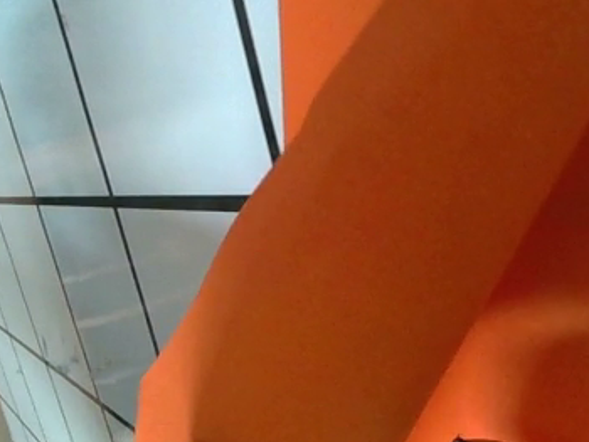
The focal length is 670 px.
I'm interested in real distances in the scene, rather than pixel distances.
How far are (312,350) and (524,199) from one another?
0.104ft

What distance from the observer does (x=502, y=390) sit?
96mm

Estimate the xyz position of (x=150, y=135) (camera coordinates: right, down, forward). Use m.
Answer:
(-0.037, -0.022, 0.175)

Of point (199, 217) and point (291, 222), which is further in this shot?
point (199, 217)

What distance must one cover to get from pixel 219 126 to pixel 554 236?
0.082 meters

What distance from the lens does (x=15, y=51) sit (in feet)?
0.823

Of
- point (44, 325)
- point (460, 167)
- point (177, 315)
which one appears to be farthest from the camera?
point (44, 325)

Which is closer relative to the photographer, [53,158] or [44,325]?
[53,158]

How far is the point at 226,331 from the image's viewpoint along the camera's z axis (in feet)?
0.288

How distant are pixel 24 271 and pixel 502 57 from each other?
0.346m

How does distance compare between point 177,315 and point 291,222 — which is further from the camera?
point 177,315

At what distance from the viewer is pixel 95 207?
232 mm

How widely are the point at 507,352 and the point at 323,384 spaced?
28 mm

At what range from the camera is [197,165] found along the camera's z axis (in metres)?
0.159

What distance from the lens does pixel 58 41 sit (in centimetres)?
21.0

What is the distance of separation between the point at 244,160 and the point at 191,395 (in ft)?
0.200

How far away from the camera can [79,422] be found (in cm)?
37.0

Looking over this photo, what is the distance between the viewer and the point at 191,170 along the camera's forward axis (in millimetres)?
162

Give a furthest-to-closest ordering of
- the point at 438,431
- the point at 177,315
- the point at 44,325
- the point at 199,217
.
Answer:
the point at 44,325
the point at 177,315
the point at 199,217
the point at 438,431

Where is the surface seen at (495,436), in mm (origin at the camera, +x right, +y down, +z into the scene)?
(30, 32, 99)

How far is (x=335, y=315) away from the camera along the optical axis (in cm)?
8.2

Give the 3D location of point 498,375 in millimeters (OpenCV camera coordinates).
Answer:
(30, 23, 96)

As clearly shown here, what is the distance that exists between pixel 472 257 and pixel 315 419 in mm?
29
